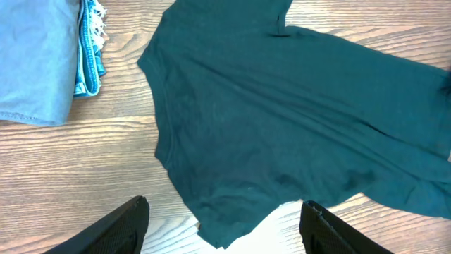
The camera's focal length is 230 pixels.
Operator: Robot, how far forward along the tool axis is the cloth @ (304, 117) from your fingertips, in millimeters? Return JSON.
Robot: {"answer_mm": 276}
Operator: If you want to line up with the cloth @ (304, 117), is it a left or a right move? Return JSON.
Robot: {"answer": "right"}
